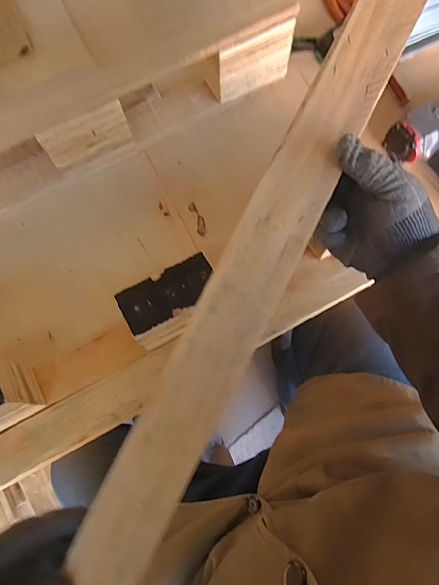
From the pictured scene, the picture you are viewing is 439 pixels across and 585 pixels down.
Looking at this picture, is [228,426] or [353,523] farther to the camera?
[228,426]

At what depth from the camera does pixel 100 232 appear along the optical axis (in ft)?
1.882

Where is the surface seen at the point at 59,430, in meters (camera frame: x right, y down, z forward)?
(-0.205, 0.182, 0.464)

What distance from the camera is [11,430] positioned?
0.462m

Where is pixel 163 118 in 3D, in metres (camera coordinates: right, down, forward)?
(-0.087, -0.264, 0.618)

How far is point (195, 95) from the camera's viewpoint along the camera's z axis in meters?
0.626

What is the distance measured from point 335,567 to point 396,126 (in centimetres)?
56.0

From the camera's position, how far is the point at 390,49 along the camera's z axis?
0.355 metres

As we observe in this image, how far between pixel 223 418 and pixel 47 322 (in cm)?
68.5

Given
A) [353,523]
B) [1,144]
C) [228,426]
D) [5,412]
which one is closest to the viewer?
[353,523]

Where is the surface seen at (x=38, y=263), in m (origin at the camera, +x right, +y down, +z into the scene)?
(-0.267, -0.037, 0.562)

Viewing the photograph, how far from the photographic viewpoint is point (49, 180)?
58.5cm

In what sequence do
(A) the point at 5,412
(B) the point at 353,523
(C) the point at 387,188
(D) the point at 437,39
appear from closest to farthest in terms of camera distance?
(B) the point at 353,523, (C) the point at 387,188, (A) the point at 5,412, (D) the point at 437,39

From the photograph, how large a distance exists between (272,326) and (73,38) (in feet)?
1.932

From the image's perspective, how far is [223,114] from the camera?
2.037ft

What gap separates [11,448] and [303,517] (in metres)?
0.378

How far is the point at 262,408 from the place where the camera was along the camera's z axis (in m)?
1.053

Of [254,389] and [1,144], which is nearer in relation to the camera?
[1,144]

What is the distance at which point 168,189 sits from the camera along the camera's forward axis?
1.965 feet

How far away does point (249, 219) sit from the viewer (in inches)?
12.94

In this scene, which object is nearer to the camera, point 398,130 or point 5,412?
point 5,412

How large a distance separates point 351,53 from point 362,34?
0.019 metres

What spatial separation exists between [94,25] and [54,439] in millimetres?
674
